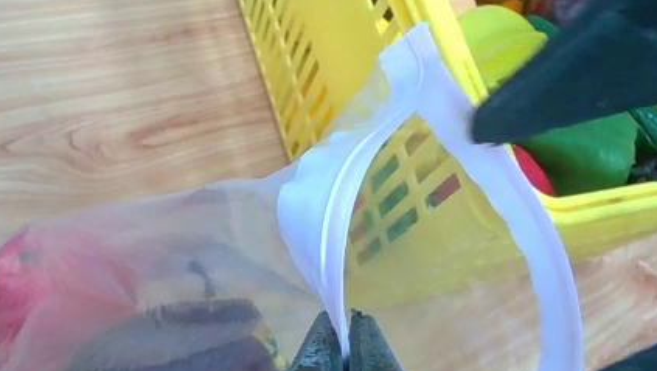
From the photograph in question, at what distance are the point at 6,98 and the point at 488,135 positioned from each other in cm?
37.9

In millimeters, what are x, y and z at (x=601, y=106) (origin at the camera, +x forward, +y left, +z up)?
(182, -74, 21)

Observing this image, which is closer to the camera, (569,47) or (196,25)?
(569,47)

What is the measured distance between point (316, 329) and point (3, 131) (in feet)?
1.25

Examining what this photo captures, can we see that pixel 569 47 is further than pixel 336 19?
No

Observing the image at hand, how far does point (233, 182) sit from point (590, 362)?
322 millimetres

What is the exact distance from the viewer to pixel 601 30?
6.22 inches

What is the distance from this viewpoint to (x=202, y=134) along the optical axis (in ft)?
1.64

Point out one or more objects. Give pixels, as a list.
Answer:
- zip-top bag (149, 260)

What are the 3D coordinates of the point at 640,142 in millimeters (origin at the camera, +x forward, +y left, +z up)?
(479, -225, 31)

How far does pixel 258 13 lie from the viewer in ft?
1.68

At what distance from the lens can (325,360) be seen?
11.2 cm

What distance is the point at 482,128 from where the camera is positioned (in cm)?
17.8

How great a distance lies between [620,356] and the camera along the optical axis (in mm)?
547

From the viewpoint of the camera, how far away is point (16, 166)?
1.433 feet

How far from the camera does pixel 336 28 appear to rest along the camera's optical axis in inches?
15.23

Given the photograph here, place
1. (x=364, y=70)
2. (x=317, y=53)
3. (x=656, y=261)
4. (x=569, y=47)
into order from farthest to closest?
(x=656, y=261) → (x=317, y=53) → (x=364, y=70) → (x=569, y=47)

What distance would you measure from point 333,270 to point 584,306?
49.6 centimetres
